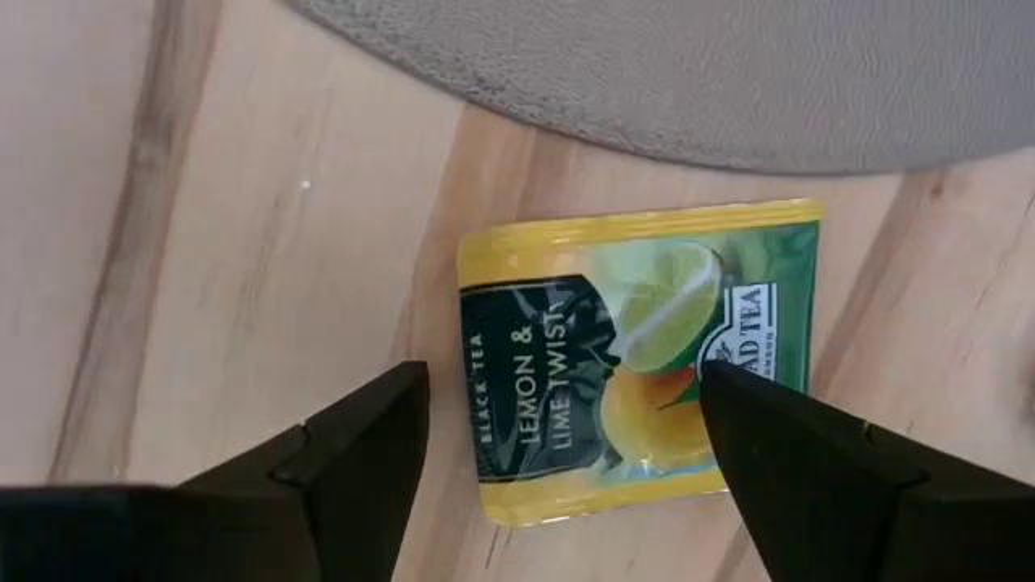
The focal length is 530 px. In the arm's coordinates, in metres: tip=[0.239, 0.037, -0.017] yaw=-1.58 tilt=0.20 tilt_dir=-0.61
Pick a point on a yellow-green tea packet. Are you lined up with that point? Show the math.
Yellow-green tea packet: pixel (629, 356)
Spot straight below the gripper: (570, 387)
Gap right in the picture ≈ 0.010 m
Gap up in the picture ≈ 0.008 m
Picture right, in the arm's axes = (cos(yaw), sin(yaw)) = (cos(-1.58), sin(-1.58)) = (-0.009, -1.000)
Picture up, in the arm's axes = (-sin(yaw), cos(yaw)) = (1.000, -0.009)
Move = gap right * picture right + gap up * picture up = 0.010 * (-0.009, -1.000) + 0.008 * (1.000, -0.009) = (0.008, -0.010) m
New position = tip + move = (0.239, 0.037) + (0.008, -0.010) = (0.247, 0.027) m
Length of the move = sqrt(0.008^2 + (-0.010)^2) = 0.013 m
Lined up (within 0.02 m)? 0.013 < 0.02, so yes
